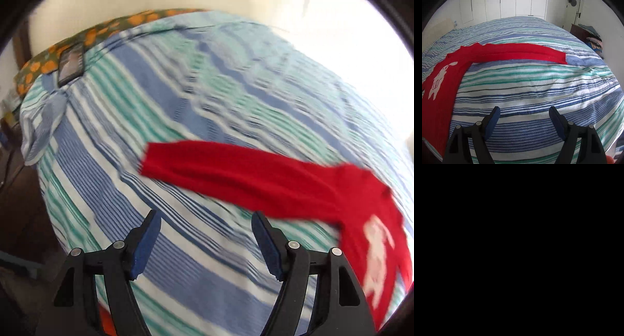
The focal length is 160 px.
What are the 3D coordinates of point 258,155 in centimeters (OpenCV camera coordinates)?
(8.6, -2.5, 25.0)

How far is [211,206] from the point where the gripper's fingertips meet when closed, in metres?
0.082

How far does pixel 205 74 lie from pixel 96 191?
14.82 inches

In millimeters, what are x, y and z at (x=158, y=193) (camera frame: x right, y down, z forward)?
(-68, 31, 217)

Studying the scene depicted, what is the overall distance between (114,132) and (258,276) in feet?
1.108

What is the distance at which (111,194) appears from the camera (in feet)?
0.673

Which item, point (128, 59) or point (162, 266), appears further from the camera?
point (128, 59)

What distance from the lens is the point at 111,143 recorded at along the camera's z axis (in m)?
0.247

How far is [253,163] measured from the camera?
0.241 meters

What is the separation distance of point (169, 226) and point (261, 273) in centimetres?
14.6

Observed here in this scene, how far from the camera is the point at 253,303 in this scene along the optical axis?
0.151m

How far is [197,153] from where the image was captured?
242 millimetres

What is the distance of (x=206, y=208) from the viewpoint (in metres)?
0.210

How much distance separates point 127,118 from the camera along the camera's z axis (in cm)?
27.3

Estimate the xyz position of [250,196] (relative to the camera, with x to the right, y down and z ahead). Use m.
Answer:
(0.062, 0.035, 0.216)

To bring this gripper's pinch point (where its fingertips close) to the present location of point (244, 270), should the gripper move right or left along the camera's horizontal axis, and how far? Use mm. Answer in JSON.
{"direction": "right", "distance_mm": 51}

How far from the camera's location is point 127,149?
0.823ft

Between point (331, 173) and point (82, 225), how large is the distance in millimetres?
456

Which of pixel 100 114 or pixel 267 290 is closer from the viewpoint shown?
pixel 267 290

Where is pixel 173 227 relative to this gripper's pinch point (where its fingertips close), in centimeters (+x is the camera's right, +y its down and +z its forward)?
(-4.4, 4.0, 6.8)

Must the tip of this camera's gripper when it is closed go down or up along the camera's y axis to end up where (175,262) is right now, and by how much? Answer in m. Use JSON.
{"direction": "down", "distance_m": 0.082}

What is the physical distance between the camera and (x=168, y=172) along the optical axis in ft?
0.750

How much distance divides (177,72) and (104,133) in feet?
0.750

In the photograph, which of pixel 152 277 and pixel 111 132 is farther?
pixel 111 132

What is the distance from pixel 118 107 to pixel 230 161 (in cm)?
24.4
